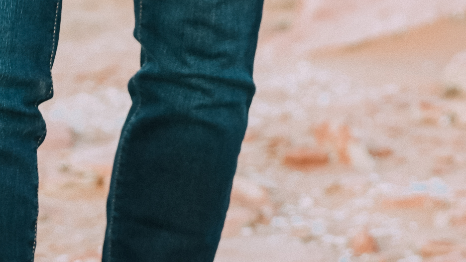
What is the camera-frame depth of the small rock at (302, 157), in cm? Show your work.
Edges: (281, 157), (330, 157)
True span across the view ≈ 9.3 cm
Span in the image = 330 - 281 = 49 px
Focal length ≈ 2810 px
Depth = focal length · true span / span in the image = 2810 · 9.3 / 49 = 533.3 cm
